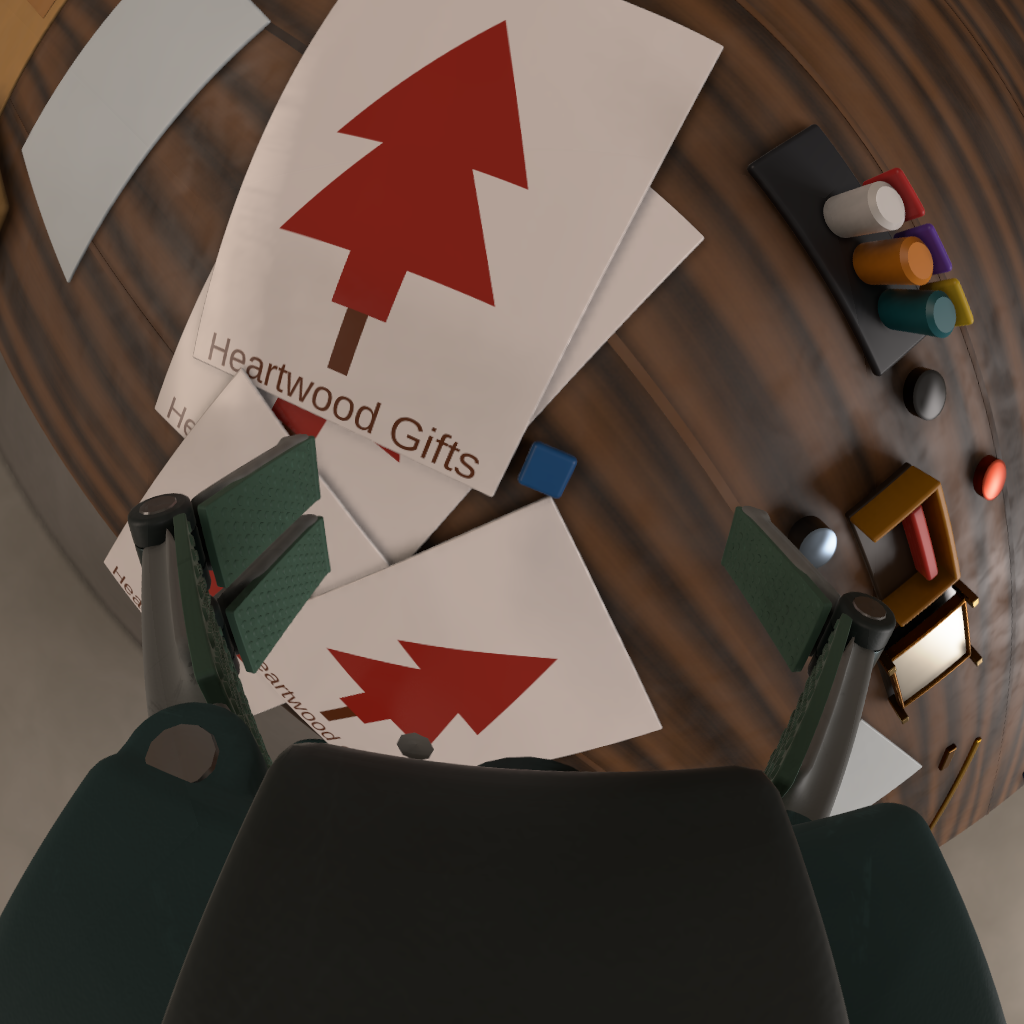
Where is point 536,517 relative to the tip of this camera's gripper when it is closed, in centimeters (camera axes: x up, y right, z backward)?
(0.0, 0.9, -8.8)

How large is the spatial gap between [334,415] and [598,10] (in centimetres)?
28.1

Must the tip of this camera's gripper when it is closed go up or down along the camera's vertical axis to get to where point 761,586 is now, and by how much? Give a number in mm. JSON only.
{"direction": "down", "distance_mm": 22}

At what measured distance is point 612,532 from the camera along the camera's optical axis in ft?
0.878

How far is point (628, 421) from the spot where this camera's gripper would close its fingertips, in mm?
100

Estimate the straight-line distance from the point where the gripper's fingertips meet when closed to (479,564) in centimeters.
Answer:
10.8

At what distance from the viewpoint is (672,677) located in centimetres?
31.0

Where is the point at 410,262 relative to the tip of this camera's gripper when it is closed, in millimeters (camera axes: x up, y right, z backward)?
(132, -57, -35)

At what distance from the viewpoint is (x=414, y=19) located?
14.7 cm

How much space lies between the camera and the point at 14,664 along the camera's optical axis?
3.223 feet

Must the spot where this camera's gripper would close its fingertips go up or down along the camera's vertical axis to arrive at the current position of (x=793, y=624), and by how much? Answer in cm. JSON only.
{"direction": "down", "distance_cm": 3.1}

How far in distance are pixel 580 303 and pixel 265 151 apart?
20.8 cm

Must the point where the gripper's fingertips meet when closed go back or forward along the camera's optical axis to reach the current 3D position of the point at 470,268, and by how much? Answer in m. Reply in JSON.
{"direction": "forward", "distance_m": 0.034}

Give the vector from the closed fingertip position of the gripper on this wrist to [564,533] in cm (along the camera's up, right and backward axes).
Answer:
(-0.9, 2.5, -9.1)

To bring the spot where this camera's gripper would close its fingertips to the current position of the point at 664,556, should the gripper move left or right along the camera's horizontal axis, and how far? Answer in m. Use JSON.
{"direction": "right", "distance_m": 0.087}

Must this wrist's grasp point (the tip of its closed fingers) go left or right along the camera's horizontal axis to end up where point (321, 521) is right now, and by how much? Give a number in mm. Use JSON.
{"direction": "left", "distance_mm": 82}

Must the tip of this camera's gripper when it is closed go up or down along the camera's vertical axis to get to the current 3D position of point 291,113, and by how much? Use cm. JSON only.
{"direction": "up", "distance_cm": 23.2}

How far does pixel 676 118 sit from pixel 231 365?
28.9cm

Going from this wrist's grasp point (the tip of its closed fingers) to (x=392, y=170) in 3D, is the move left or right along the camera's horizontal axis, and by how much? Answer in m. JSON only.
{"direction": "left", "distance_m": 0.067}

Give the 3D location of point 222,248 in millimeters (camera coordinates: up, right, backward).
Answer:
(160, -175, -211)
